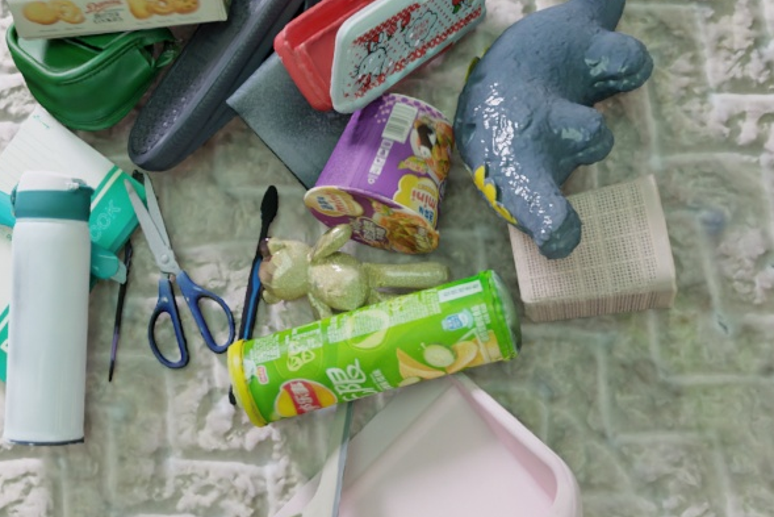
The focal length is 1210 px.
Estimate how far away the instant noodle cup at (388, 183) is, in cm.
96.9
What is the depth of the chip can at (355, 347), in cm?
93.3
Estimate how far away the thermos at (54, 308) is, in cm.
99.8
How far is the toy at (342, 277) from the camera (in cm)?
97.9
